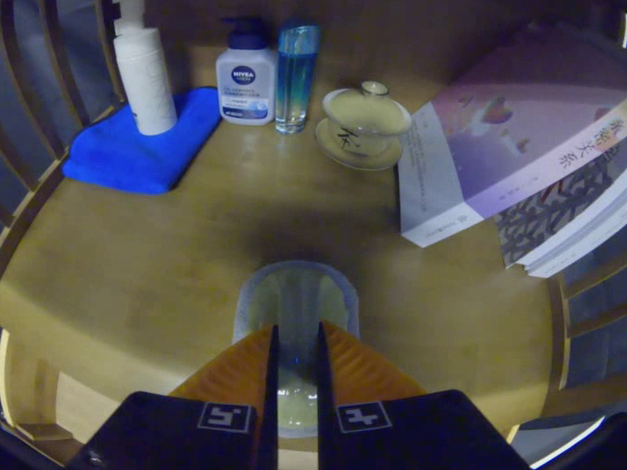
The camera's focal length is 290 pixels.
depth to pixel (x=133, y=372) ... 0.141 meters
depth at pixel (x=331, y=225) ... 0.225 meters
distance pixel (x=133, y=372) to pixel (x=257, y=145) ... 0.250 meters
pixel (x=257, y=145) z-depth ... 0.264 meters
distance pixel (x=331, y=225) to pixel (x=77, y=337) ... 0.225 meters
